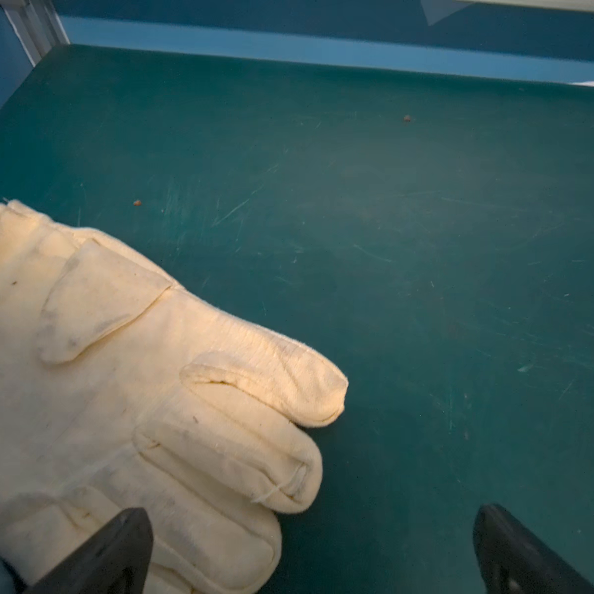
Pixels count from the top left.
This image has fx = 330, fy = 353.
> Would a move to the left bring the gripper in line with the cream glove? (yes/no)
yes
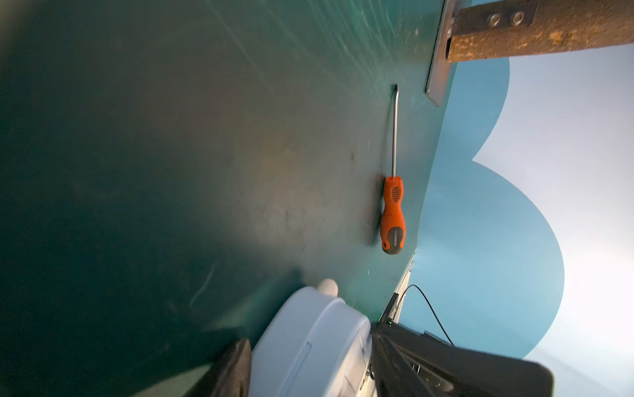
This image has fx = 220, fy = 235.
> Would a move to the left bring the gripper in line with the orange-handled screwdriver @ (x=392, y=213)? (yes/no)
no
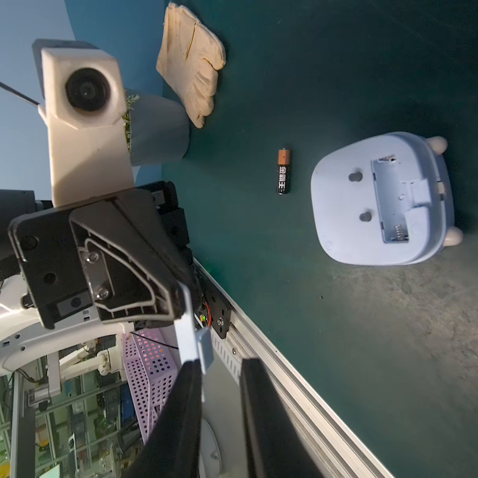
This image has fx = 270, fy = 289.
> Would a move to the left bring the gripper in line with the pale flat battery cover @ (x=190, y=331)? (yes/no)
yes
